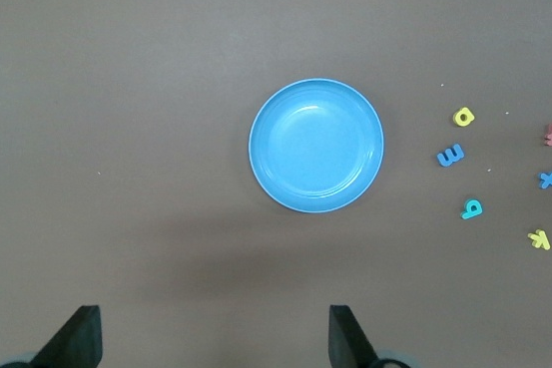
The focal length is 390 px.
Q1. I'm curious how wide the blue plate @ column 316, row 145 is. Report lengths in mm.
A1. About 198 millimetres.

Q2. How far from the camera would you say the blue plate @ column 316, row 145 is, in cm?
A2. About 58.1 centimetres.

